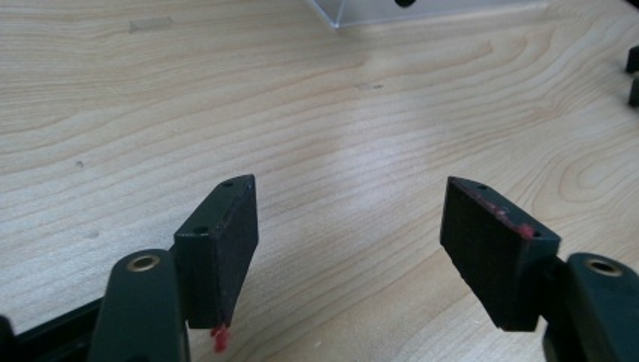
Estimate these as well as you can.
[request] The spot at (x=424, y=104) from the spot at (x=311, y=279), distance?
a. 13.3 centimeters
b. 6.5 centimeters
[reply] a. 13.3 centimeters
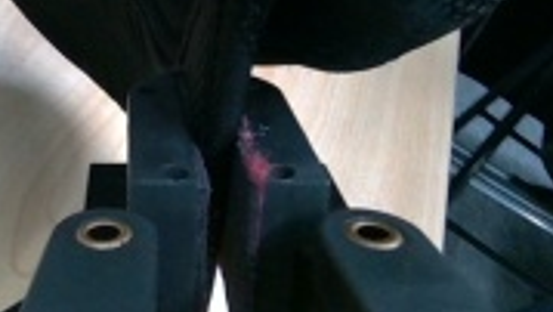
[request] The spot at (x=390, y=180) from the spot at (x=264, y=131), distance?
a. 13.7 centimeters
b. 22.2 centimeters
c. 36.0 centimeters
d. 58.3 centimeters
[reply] b. 22.2 centimeters
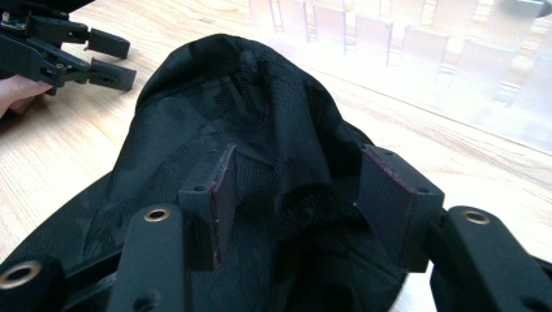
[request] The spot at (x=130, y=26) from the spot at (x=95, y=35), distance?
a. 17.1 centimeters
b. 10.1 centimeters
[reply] b. 10.1 centimeters
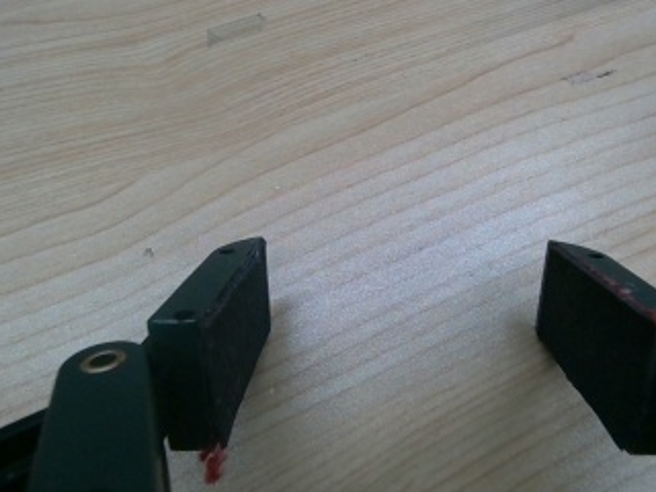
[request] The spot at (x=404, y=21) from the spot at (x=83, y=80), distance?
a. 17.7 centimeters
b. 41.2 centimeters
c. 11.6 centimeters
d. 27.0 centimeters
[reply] c. 11.6 centimeters
